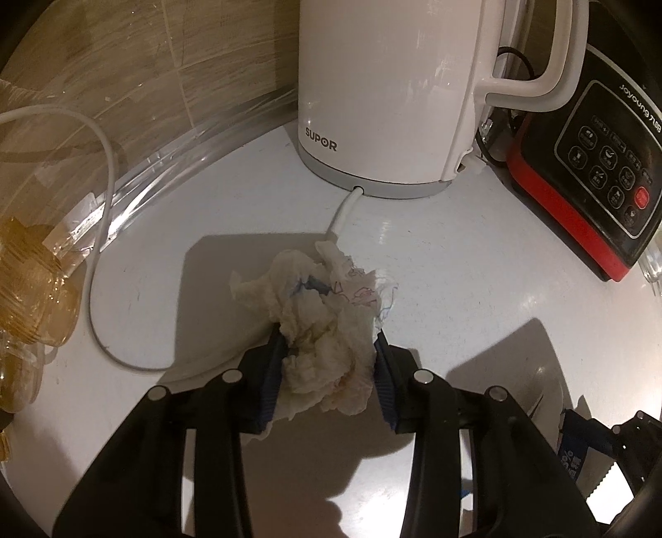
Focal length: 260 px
**Question:** Need to know the nearer one: the surface at (341, 148) or the surface at (475, 348).
**Answer:** surface at (475, 348)

**Question:** Where in the image do you see the white SUPOR kettle, and how far from the camera (in centimeters)? If it isn't there, say "missing".
**Answer:** (385, 91), 11.4 centimeters

**Question:** Guess how far the white counter located at (455, 289) is from the lens. [centimeters] Just the number. If it isn't there, say "missing".
**Answer:** 13.9

